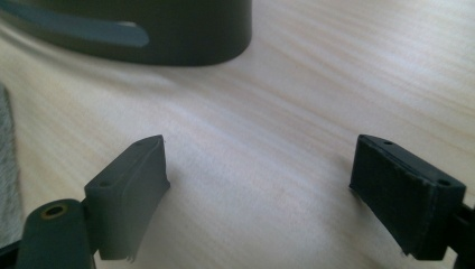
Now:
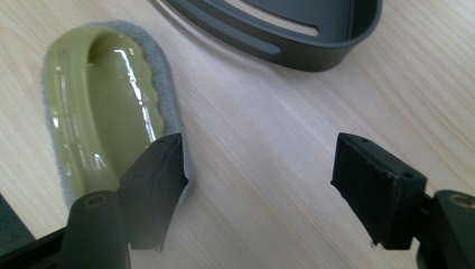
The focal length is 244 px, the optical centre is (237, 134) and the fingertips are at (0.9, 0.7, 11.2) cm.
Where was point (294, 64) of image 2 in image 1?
[183, 59]
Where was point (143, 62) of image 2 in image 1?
out of view
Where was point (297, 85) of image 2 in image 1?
[195, 85]
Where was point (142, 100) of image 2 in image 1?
out of view
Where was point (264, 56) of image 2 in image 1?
[139, 56]
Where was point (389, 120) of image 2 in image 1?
[333, 99]
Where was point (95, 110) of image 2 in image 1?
out of view
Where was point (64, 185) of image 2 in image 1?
out of view
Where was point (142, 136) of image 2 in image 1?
out of view
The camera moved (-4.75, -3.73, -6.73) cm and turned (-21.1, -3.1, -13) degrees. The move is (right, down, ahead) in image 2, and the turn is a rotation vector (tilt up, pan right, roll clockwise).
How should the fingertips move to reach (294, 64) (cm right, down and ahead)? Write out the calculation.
Match in image 1: (183, 59)
Lens distortion: small
Without the rotation = (183, 59) rotated by (21.1, 3.1, 13) degrees = (220, -68)
Shift in y = -68 − 64 = -132 px
Pixels from centre = -68 − 134 = -202 px
Depth = (focal length × move down − pixels from centre × move ahead) / shift = (244 × (-3.73) − (-202) × (-6.73)) / (-132) = (-910.12 − 1359.46) / (-132) = -2269.58 / (-132) = 17.2 cm
Right of the camera = (x − centre x) × depth / focal length = (294 − 237) × 17.2 / 244 = 4.0 cm
Down from the camera = (y − centre y) × depth / focal length = (64 − 134) × 17.2 / 244 = -4.9 cm
From the fingertips = (right, down, depth) − fingertips = (4.0, -4.9, 17.2) − (0.9, 0.7, 11.2) = (3.1, -5.6, 6.0) cm
Would the fingertips close on that exact spot? no
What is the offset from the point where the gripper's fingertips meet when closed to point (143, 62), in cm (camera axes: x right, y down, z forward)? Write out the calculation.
Match in image 1: out of view, so can't triangulate
Estimated depth ≈ 14.8 cm
Right of the camera = (x − centre x) × depth / focal length = (143 − 237) × 14.8 / 244 = -5.7 cm
Down from the camera = (y − centre y) × depth / focal length = (62 − 134) × 14.8 / 244 = -4.4 cm
From the fingertips = (right, down, depth) − fingertips = (-5.7, -4.4, 14.8) − (0.9, 0.7, 11.2) = (-6.6, -5.1, 3.6) cm
Would the fingertips close on that exact spot? no
